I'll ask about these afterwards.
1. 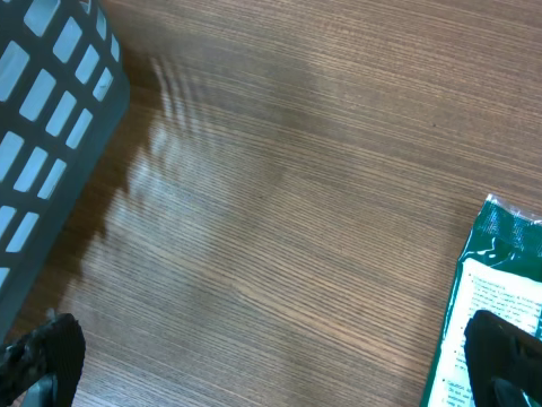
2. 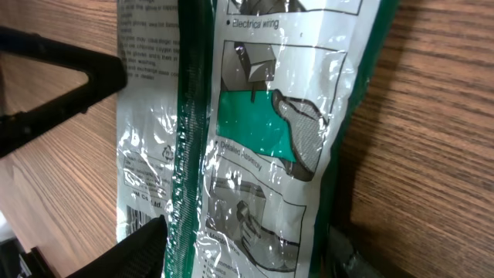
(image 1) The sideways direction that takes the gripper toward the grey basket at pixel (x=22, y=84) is left.
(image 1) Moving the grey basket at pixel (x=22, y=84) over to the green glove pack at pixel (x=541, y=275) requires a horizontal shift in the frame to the right.
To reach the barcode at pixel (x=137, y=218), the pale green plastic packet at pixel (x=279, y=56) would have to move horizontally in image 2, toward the left.
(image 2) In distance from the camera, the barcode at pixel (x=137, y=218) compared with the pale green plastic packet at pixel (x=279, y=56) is farther.
